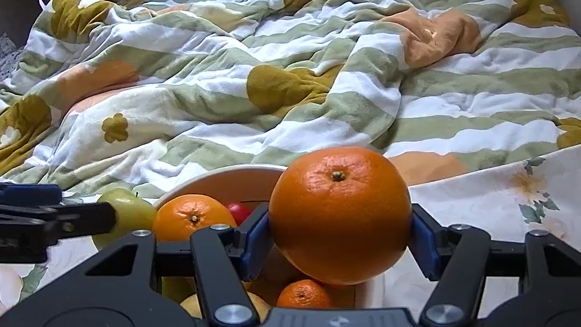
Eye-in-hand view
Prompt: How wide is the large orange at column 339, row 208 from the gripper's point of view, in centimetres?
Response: about 4.7 centimetres

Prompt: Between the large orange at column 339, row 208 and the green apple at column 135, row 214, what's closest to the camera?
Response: the large orange

